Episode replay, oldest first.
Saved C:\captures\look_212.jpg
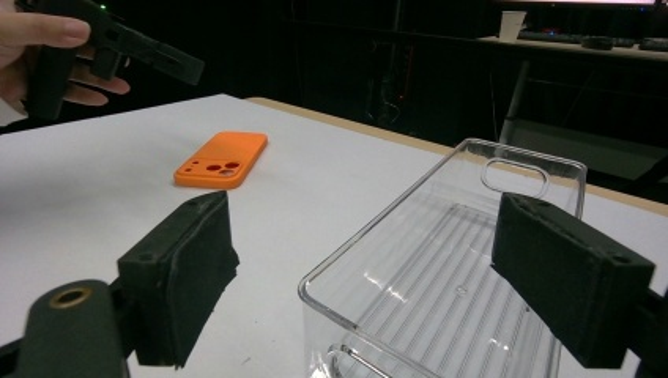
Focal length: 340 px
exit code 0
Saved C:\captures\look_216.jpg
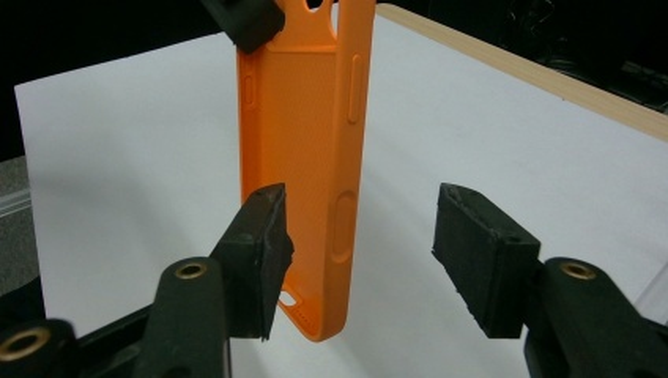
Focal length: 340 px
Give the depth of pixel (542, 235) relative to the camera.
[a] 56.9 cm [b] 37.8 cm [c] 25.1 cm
c

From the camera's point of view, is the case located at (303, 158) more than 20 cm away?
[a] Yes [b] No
b

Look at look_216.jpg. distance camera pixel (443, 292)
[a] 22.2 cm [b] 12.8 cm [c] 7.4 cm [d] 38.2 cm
a

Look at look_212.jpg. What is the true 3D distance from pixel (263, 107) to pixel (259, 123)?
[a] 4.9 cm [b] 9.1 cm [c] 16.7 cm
b

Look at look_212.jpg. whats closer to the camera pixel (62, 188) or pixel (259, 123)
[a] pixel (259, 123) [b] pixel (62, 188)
b

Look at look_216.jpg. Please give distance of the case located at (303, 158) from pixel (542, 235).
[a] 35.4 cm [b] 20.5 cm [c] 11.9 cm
b

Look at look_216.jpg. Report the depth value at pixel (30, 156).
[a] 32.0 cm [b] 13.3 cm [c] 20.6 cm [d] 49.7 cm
a

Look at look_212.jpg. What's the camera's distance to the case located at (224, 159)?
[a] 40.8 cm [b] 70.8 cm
a

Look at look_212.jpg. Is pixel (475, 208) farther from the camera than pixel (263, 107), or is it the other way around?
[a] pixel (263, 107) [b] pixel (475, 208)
a

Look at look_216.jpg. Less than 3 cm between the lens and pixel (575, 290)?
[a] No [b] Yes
a

